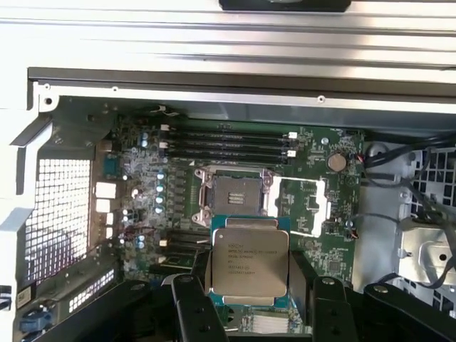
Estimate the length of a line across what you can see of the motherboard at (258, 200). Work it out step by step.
True size ≈ 27.8 cm
Edge pixels: (125, 192), (356, 207)
Size in pixels = √((356 - 125)² + (207 - 192)²) = 231 px
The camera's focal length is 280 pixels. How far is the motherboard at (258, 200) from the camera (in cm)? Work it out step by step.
Distance from the camera = focal length · true size / size in pixels = 280 · 27.8 / 231 = 33.7 cm
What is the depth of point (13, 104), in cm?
19.8
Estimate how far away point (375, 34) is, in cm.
17.5
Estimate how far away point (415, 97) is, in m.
0.177
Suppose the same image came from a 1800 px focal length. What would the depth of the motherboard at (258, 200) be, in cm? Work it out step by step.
Distance from the camera = focal length · true size / size in pixels = 1800 · 27.8 / 231 = 216.6 cm
